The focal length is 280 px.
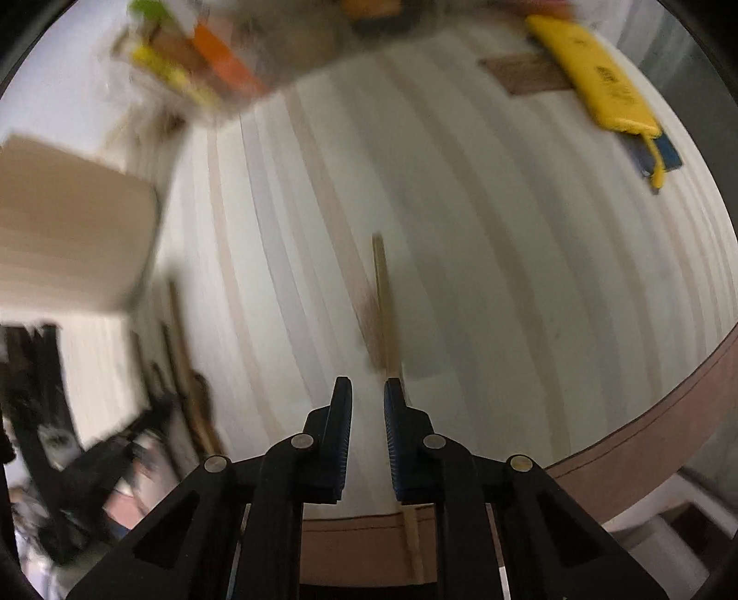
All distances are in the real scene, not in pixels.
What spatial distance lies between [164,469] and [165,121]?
38.4cm

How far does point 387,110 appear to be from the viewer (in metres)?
0.160

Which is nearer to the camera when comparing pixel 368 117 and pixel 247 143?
pixel 368 117

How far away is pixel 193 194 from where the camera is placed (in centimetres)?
20.1

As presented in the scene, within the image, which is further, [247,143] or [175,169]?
[175,169]

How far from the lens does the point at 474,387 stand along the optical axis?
142mm

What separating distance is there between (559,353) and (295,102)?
10.26 inches

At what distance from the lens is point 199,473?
60mm

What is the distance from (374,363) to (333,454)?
82 mm

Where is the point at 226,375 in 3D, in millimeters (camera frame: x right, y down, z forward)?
(-102, 44, 181)

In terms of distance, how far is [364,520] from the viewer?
0.501 ft

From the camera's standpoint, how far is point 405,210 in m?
0.155

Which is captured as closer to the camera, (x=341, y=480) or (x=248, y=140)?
(x=341, y=480)

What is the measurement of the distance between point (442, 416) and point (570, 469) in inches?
3.76

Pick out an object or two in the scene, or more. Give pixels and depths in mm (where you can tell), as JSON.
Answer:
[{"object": "light wooden chopstick", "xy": [382, 296], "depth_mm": 156}, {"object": "yellow case", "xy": [599, 78]}, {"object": "cream holder", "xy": [69, 222]}]

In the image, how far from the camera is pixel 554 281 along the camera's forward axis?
133 millimetres

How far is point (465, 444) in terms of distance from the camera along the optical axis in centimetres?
14.1

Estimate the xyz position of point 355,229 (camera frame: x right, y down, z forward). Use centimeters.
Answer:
(-0.8, -5.0, 16.2)
